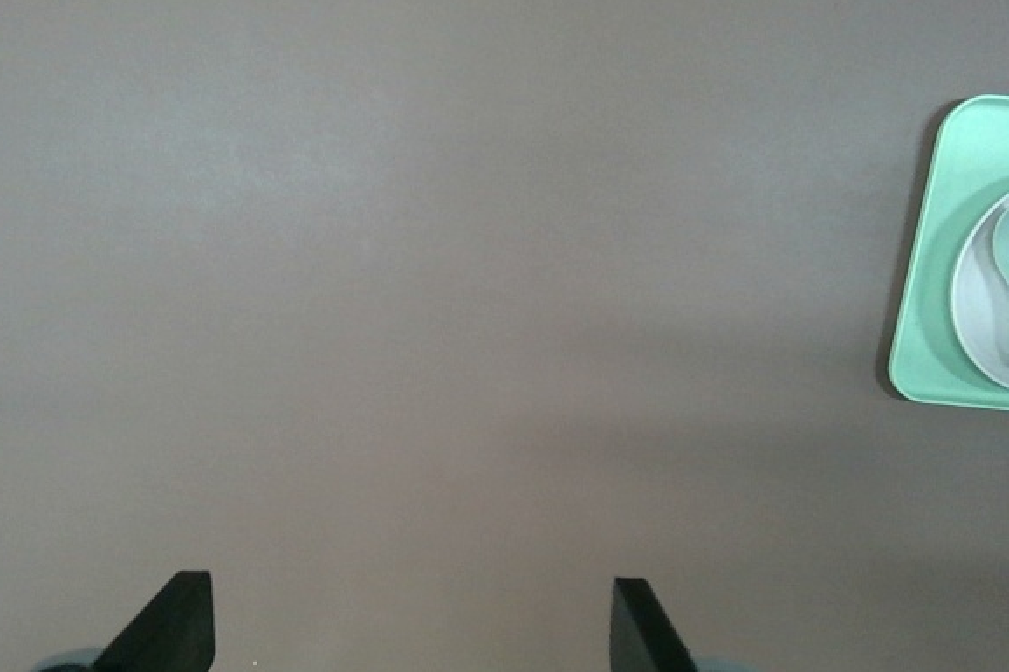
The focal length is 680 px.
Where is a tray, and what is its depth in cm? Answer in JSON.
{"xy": [933, 370], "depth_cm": 60.7}
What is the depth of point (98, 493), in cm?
64.8
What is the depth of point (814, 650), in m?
0.662
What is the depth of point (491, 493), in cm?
64.2
